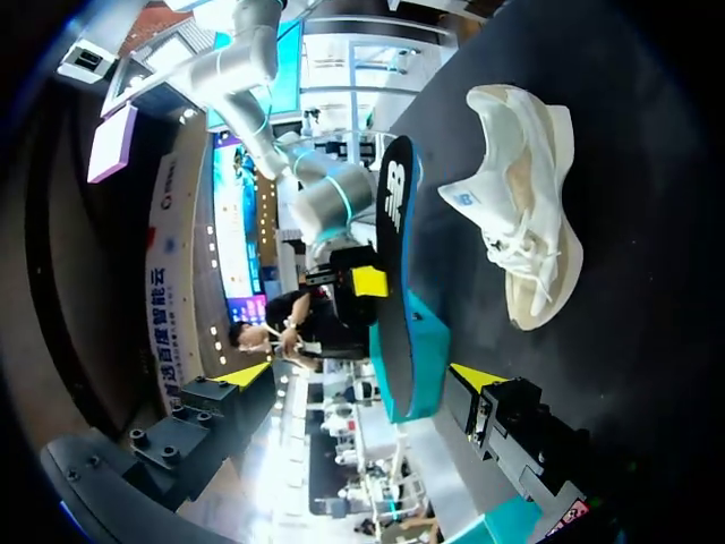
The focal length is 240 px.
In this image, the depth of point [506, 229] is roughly 18.6 cm.
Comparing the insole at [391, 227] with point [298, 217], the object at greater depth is point [298, 217].
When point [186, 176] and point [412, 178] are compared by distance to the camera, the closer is point [412, 178].
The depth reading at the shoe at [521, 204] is 17.1 cm.
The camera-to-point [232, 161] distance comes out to 545.8 cm.
